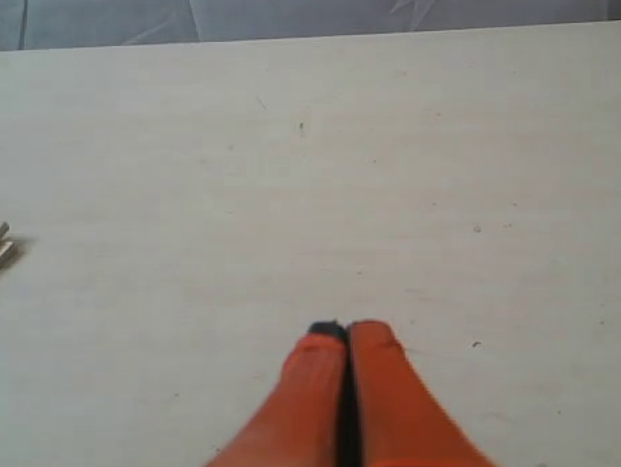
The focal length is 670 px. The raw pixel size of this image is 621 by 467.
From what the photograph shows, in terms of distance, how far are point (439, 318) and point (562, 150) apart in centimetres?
18.5

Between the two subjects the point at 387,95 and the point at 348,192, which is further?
the point at 387,95

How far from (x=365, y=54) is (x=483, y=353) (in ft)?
1.202

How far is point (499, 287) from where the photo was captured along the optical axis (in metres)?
0.366

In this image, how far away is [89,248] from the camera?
0.433m

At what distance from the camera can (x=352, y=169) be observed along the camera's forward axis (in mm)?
470

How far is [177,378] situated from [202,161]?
0.200 m

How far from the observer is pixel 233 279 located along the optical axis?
0.395 metres

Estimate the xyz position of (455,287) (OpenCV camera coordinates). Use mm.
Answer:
(81, 30, 369)

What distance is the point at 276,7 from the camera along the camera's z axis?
76.3 centimetres

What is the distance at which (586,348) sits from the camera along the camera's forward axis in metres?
0.328

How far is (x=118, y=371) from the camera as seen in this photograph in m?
0.352

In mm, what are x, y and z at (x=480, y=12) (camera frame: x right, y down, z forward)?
(192, -249, 732)

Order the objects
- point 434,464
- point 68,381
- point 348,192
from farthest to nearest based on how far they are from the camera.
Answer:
point 348,192, point 68,381, point 434,464

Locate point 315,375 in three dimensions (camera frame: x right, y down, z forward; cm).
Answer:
(0.1, 2.0, 9.6)

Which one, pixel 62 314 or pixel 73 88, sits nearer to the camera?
pixel 62 314

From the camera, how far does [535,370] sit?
0.322 m

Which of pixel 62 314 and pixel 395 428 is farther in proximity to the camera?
pixel 62 314

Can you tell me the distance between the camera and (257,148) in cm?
50.6

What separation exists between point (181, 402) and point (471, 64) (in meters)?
0.397

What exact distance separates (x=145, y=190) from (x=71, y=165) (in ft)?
0.249

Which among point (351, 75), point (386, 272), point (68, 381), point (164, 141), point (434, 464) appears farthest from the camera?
point (351, 75)

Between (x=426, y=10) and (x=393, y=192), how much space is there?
0.379m
